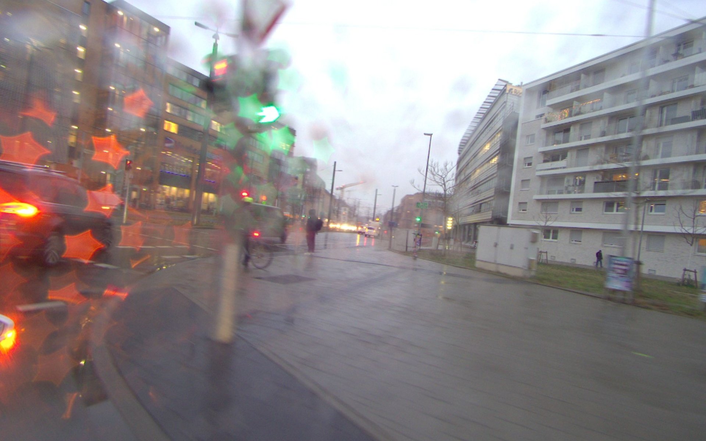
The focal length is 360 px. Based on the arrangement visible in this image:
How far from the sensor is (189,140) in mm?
69680

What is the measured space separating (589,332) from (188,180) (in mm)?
74714

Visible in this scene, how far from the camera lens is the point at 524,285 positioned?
1178cm

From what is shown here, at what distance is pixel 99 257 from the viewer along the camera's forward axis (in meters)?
8.74

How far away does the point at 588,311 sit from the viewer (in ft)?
26.6

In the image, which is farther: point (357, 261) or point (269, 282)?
point (357, 261)

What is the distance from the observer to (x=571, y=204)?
39835mm

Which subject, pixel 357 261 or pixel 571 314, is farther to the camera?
pixel 357 261

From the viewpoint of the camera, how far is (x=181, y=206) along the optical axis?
6983 centimetres

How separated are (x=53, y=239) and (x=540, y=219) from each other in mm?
45926

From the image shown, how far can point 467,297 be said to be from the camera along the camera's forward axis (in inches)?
334

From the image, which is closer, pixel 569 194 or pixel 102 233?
pixel 102 233

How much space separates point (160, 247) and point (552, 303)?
11672mm

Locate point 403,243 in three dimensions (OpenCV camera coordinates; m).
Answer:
(3.11, 0.77, 23.22)

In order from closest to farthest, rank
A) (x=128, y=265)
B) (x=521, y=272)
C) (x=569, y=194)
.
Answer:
(x=128, y=265)
(x=521, y=272)
(x=569, y=194)

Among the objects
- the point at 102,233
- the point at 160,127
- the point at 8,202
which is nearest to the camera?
the point at 8,202

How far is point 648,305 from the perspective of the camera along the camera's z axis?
32.9 feet

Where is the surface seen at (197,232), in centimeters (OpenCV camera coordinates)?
(-865, 8, 1999)

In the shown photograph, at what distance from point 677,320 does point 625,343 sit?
3969 mm

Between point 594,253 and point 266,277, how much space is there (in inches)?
1556

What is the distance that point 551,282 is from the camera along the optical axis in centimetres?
1306

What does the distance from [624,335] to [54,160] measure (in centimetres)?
6035

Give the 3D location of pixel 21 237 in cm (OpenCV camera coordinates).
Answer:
(-539, 12, 586)
